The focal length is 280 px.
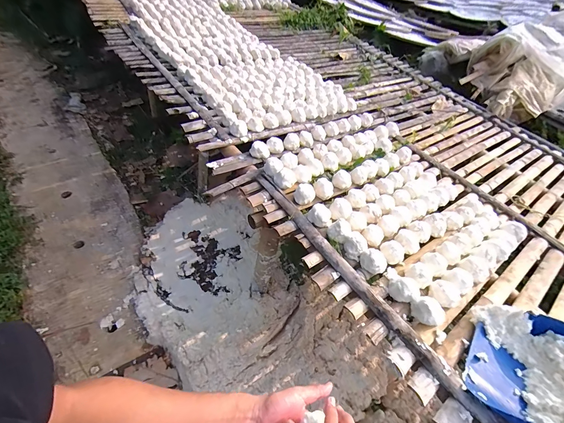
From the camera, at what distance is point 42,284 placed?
4.441 ft

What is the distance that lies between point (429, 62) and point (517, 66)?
595 mm

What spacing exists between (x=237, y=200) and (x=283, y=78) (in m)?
0.773

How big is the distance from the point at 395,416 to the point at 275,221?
2.893ft

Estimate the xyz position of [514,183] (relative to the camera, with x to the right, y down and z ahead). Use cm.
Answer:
(107.3, -13.1, 129.9)

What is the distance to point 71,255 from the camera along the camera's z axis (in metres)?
1.473

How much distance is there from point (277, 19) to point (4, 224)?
234.0cm

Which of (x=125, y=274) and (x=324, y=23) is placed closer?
(x=125, y=274)

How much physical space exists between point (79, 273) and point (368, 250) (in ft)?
4.661

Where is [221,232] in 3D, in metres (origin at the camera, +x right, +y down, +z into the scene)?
(-0.377, 0.130, 1.757)

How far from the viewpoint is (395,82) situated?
1913 millimetres

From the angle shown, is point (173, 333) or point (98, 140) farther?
point (98, 140)

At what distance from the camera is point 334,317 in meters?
1.311

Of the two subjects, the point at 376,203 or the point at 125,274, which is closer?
the point at 376,203

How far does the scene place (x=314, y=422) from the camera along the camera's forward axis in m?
0.371

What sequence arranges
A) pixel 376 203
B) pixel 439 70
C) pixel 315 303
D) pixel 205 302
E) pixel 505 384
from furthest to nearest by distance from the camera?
pixel 439 70
pixel 205 302
pixel 315 303
pixel 376 203
pixel 505 384

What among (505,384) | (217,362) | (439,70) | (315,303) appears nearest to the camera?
(505,384)

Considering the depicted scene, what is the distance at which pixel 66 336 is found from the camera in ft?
4.108

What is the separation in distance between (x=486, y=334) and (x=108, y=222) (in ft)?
5.923

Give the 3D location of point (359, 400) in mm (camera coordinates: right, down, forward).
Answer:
(298, 730, 1091)

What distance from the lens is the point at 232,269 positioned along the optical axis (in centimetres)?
162.0

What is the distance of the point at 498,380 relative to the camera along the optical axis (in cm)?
65.7

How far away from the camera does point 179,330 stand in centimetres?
129.4
